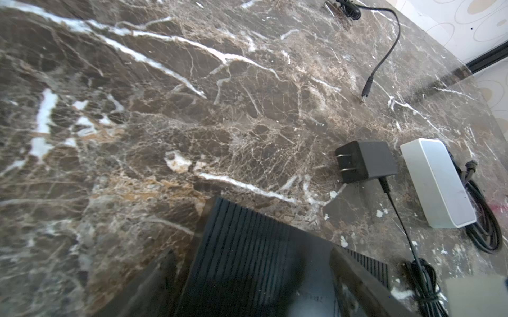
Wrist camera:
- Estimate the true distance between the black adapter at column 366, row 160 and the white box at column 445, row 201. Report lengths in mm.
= 135
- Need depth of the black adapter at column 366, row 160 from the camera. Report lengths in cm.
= 16.2
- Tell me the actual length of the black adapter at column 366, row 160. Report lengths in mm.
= 55
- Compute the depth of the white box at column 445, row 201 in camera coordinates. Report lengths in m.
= 0.205
